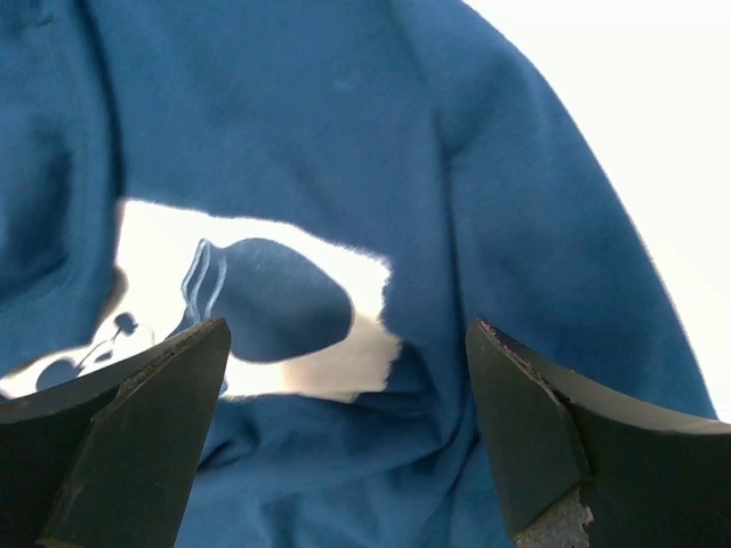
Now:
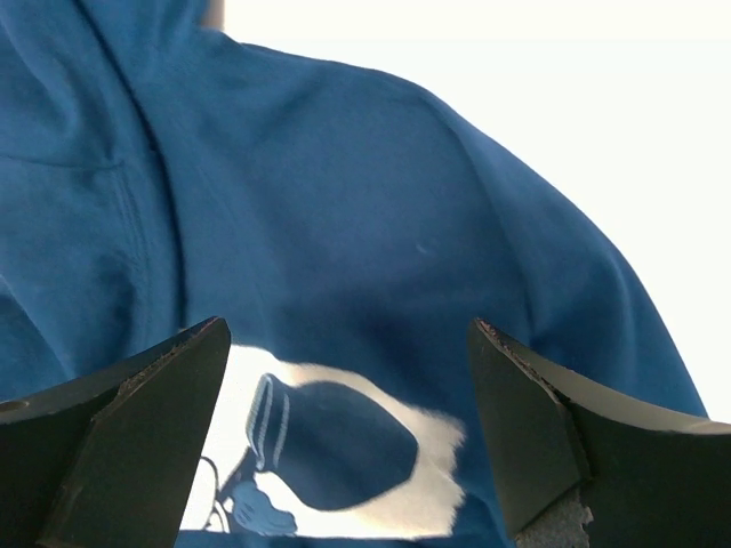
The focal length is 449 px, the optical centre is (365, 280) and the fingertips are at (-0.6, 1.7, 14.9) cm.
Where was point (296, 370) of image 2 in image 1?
[229, 226]
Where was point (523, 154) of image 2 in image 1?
out of view
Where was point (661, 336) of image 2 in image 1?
[583, 149]
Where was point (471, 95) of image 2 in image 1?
out of view
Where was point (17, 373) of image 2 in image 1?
out of view
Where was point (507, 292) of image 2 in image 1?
[420, 117]
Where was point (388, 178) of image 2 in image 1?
[304, 14]
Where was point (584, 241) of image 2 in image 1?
[485, 38]
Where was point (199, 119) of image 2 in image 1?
out of view
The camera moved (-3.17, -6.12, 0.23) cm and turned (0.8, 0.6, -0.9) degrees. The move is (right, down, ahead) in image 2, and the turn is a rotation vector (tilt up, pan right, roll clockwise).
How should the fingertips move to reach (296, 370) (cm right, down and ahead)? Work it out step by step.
In image 1: (229, 226)
Lens distortion: small
With the camera's turn undone = (229, 226) rotated by (-0.8, -0.6, 0.9) degrees = (225, 230)
Shift in y = 230 - 370 = -140 px
Pixels from centre = 230 - 280 = -50 px
Depth = (focal length * move down - pixels from centre * move ahead) / shift = (449 * (-6.12) - (-50) * 0.23) / (-140) = (-2747.88 - (-11.5)) / (-140) = -2736.38 / (-140) = 19.5 cm
Right of the camera = (x - centre x) * depth / focal length = (296 - 365) * 19.5 / 449 = -3.0 cm
Down from the camera = (y - centre y) * depth / focal length = (370 - 280) * 19.5 / 449 = 3.9 cm
From the fingertips = (right, down, depth) - fingertips = (-3.0, 3.9, 19.5) - (-0.6, 1.7, 14.9) = (-2.4, 2.2, 4.6) cm
Between the fingers? no
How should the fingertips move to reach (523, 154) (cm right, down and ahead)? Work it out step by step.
In image 1: out of view, so can't triangulate
Depth ~ 15.8 cm
Right of the camera = (x - centre x) * depth / focal length = (523 - 365) * 15.8 / 449 = 5.6 cm
Down from the camera = (y - centre y) * depth / focal length = (154 - 280) * 15.8 / 449 = -4.4 cm
From the fingertips = (right, down, depth) - fingertips = (5.6, -4.4, 15.8) - (-0.6, 1.7, 14.9) = (6.2, -6.1, 0.9) cm
Between the fingers? no
